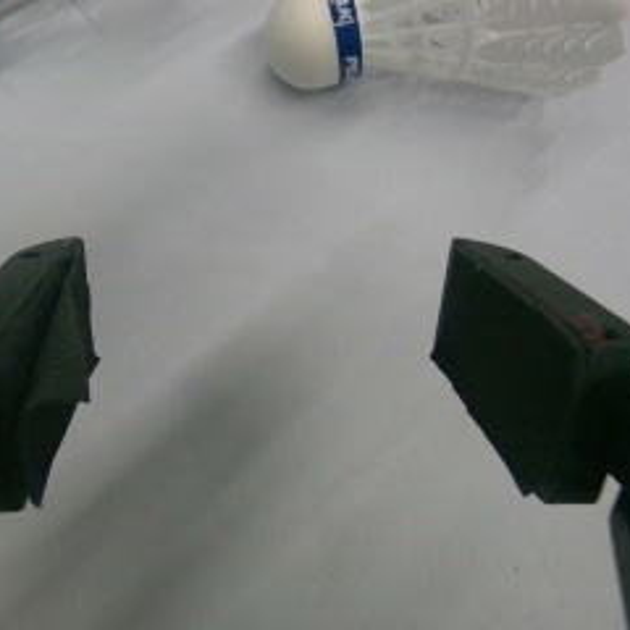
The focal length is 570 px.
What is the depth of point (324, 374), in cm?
14.2
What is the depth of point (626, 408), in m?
0.076
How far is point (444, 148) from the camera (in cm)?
16.2
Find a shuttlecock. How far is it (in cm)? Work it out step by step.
Position in the image: (531, 45)
Endpoints: (269, 48), (623, 48)
Size in pixels = 623 - 269 = 354 px
Real size: about 8.3 cm
Depth = focal length * real size / size in pixels = 570 * 8.3 / 354 = 13.4 cm
